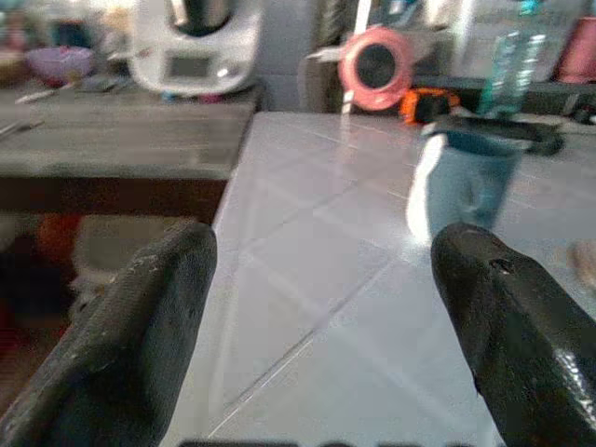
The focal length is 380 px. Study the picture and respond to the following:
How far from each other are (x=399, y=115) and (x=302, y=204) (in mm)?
470

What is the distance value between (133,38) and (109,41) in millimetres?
197

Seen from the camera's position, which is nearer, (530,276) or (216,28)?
(530,276)

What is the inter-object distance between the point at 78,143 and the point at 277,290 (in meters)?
0.443

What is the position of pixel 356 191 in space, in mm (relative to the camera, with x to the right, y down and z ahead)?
(68, -34, 442)

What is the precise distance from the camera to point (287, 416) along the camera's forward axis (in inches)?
7.40

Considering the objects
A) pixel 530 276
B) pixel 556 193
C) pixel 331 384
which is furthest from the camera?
pixel 556 193

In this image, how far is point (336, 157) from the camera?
54.5 centimetres

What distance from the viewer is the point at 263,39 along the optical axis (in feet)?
3.298

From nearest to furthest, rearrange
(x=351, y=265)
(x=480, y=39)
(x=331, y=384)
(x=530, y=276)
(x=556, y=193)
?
1. (x=530, y=276)
2. (x=331, y=384)
3. (x=351, y=265)
4. (x=556, y=193)
5. (x=480, y=39)

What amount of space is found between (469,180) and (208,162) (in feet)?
1.117

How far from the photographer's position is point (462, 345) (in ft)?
0.283

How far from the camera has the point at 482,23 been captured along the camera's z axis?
70.3 cm

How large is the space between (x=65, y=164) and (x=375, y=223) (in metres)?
0.406

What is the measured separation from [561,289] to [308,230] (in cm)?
29.1

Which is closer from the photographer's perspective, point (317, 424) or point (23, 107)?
point (317, 424)

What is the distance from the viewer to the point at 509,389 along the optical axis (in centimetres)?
6.8

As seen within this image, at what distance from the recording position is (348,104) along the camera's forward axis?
0.788 meters

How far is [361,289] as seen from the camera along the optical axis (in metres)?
0.281

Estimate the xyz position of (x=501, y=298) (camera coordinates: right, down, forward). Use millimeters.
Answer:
(38, 15, 69)

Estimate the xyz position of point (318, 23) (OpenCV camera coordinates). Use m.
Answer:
(0.049, -0.503, 0.953)

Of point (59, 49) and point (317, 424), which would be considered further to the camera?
point (59, 49)

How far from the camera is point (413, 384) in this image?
0.207 meters
